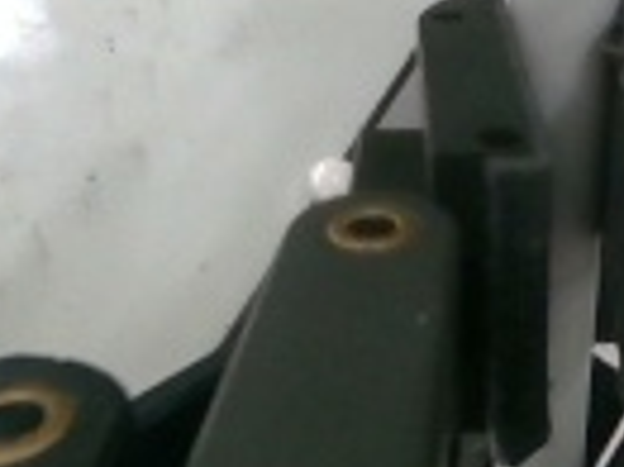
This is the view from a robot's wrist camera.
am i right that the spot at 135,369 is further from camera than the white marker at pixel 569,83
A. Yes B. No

A. Yes

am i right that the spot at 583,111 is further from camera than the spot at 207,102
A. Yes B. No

B. No

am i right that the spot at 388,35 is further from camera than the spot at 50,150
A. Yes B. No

A. Yes

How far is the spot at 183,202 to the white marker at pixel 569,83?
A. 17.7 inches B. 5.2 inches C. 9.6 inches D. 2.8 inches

B. 5.2 inches

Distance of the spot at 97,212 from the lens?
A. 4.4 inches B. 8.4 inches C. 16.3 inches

B. 8.4 inches

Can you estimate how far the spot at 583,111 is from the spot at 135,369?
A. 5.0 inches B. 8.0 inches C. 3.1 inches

A. 5.0 inches

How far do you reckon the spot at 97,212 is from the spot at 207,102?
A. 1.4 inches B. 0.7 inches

A. 1.4 inches

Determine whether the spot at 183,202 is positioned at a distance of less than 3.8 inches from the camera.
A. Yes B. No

B. No

